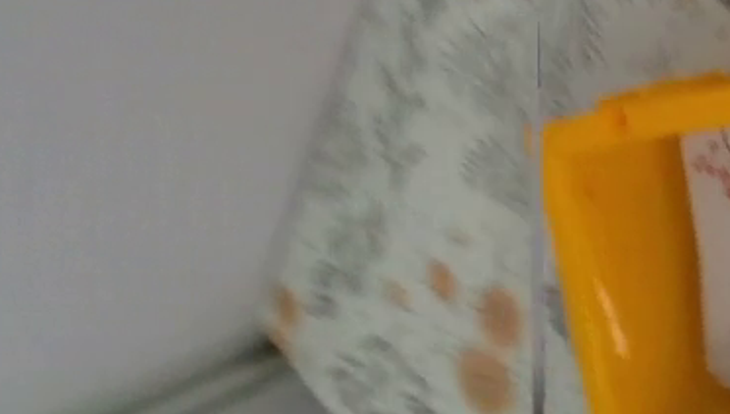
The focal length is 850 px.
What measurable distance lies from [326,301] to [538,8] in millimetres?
231

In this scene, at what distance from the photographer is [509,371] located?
40.1cm

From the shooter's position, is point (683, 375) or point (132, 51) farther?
point (132, 51)

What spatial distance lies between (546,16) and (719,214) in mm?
119

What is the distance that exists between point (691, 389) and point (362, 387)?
0.254 metres

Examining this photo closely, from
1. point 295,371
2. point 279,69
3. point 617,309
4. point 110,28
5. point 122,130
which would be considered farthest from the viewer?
point 295,371

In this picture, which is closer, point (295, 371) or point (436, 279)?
point (436, 279)

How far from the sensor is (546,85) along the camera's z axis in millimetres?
341

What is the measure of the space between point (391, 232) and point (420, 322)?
49mm

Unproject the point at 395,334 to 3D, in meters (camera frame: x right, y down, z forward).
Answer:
(0.018, 0.068, 0.461)

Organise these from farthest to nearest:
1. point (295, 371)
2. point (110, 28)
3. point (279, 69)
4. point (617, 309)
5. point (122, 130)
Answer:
point (295, 371) → point (279, 69) → point (122, 130) → point (110, 28) → point (617, 309)

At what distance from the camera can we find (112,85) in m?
0.356

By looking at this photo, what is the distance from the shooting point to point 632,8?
0.301m

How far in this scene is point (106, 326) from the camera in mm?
470

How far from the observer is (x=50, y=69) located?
0.332 metres

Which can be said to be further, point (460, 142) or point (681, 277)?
point (460, 142)

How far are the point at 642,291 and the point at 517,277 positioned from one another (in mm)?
117

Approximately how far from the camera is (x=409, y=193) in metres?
0.422

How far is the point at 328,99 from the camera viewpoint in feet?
1.479

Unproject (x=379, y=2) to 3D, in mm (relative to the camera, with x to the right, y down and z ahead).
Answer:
(8, -95, 402)

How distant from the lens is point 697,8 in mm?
282

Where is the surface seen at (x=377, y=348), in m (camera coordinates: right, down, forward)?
(0.009, 0.078, 0.475)

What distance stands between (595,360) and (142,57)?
214 millimetres
